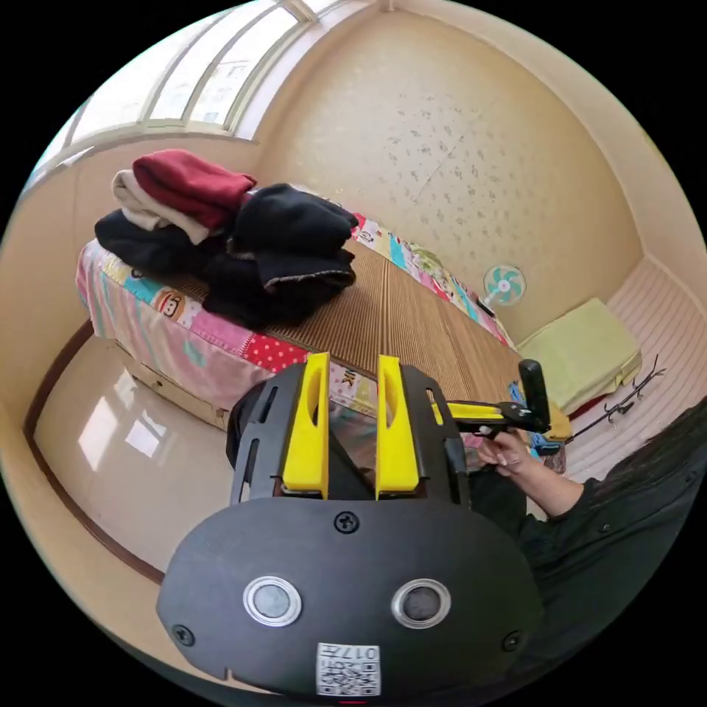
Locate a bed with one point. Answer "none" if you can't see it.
(221, 339)

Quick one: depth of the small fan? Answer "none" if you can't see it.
about 155.6 cm

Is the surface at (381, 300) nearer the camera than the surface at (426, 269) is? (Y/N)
Y

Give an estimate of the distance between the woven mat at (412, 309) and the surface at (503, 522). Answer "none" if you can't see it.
about 85.7 cm

